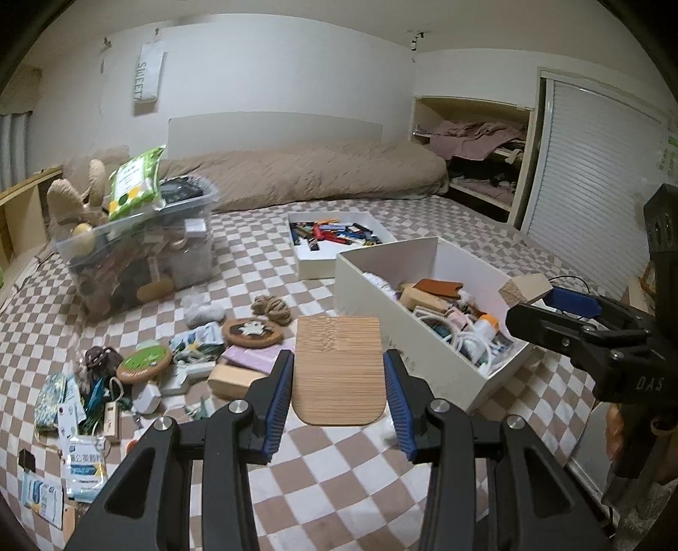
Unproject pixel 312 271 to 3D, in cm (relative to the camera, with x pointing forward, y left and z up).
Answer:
(56.0, 5.1, 4.1)

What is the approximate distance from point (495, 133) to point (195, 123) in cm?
145.4

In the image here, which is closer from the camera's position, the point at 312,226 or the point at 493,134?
the point at 312,226

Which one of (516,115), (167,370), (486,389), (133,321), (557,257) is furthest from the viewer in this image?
(516,115)

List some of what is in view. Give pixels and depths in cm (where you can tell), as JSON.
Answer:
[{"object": "clear bin", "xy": [140, 250]}, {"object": "open closet", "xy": [475, 165], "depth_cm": 123.6}, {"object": "flat bamboo board", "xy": [338, 368], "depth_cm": 11.5}, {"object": "scatter", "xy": [178, 360], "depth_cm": 31.9}, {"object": "checkered bed", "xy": [348, 479], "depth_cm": 22.6}]

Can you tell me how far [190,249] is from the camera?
0.479m

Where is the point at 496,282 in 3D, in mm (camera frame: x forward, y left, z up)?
(431, -305, 17)

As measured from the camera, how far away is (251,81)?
0.880 metres

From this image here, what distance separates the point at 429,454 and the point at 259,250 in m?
0.652

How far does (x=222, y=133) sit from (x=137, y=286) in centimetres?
91.2

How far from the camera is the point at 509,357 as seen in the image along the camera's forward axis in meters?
0.322

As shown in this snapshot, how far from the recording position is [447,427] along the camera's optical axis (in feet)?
0.214

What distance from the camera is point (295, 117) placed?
1.079 metres

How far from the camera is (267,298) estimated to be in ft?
1.470

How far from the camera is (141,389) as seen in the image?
0.254m

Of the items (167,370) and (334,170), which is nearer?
(167,370)

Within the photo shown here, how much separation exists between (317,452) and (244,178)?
37.40 inches

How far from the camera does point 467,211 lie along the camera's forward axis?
3.698 feet
